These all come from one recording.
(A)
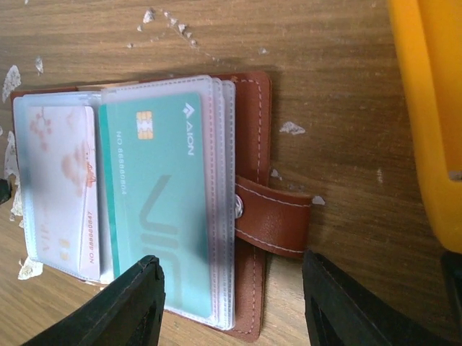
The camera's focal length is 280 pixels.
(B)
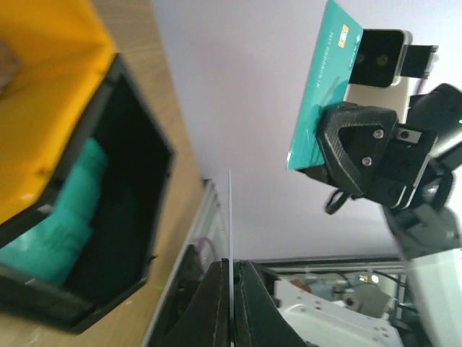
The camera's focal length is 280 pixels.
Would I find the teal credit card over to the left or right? Right.
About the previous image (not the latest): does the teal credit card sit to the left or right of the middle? Left.
